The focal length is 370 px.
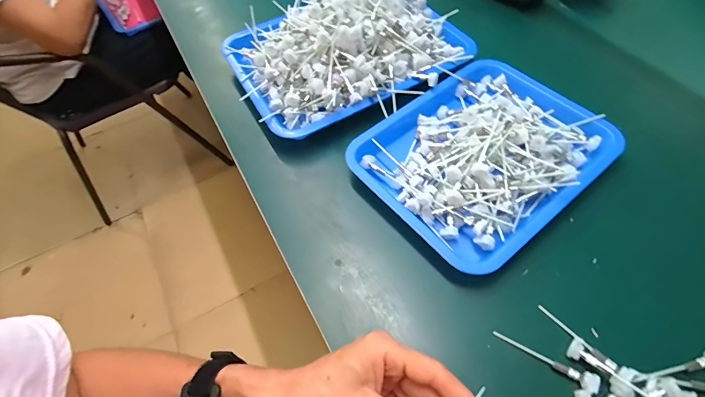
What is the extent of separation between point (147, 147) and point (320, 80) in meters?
1.478

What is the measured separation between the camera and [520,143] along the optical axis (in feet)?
1.443

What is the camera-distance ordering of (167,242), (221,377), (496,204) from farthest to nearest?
1. (167,242)
2. (496,204)
3. (221,377)

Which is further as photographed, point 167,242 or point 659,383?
point 167,242

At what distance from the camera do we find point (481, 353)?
348mm

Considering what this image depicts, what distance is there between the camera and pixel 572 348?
13.09 inches

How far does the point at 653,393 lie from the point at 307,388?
288 mm

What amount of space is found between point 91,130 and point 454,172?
176.9 centimetres

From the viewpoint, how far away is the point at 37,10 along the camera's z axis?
2.672ft

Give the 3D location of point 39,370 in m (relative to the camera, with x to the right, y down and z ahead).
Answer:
(-0.212, 0.117, 0.248)

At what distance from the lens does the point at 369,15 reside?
539 millimetres

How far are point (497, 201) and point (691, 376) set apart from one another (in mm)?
222

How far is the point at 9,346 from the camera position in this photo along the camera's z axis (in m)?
0.237

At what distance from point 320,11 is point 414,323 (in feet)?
1.413

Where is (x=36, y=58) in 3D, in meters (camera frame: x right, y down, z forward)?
(-0.765, -0.337, 0.885)

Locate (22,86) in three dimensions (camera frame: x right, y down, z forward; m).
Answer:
(-0.886, -0.301, 0.982)

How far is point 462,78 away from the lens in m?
0.517

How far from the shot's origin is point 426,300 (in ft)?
1.203

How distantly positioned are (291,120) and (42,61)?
2.675 feet

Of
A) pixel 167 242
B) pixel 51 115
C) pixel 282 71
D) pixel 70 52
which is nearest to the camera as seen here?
pixel 282 71

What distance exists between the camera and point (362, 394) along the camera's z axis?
0.234 meters

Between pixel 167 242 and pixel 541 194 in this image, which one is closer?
pixel 541 194

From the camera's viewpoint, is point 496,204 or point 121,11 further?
point 121,11
